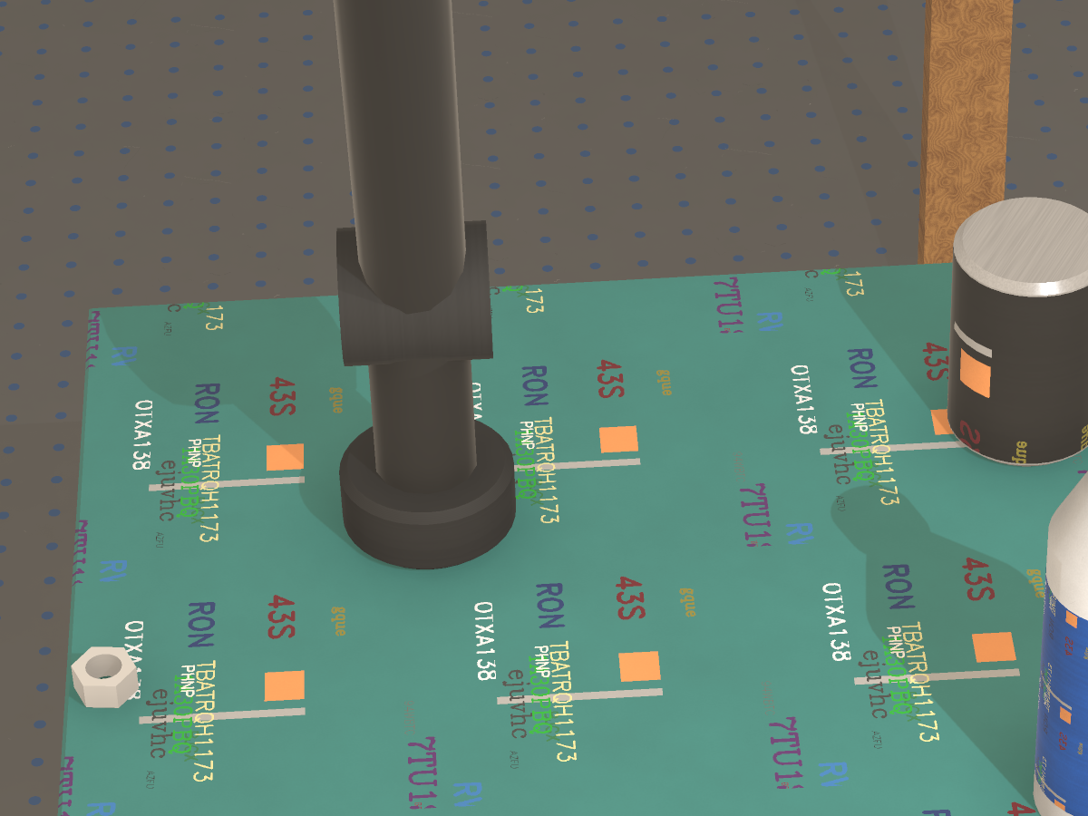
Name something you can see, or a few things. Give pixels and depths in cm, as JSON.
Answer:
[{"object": "can", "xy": [1020, 332], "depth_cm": 194.6}]

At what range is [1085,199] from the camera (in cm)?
346.9

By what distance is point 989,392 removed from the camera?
1975 millimetres

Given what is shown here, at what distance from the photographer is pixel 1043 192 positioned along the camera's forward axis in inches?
136.93

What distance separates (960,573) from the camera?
6.378 ft

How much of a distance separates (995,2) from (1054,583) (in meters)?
1.42

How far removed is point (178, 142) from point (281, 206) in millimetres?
132

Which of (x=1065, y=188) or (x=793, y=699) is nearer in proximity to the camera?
(x=793, y=699)

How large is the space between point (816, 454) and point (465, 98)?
1633 millimetres

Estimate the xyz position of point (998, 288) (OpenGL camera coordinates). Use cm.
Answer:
(20.9, 5.5, -193.5)

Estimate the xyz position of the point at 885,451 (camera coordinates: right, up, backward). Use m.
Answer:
(0.163, -0.021, -2.013)

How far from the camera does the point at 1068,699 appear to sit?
176.2cm

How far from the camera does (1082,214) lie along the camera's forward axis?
1970mm

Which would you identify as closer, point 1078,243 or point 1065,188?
point 1078,243

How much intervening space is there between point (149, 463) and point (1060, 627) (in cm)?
49.5

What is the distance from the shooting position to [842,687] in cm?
188.8

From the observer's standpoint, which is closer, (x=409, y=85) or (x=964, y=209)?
(x=409, y=85)

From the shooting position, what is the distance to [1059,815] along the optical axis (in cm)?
180.7
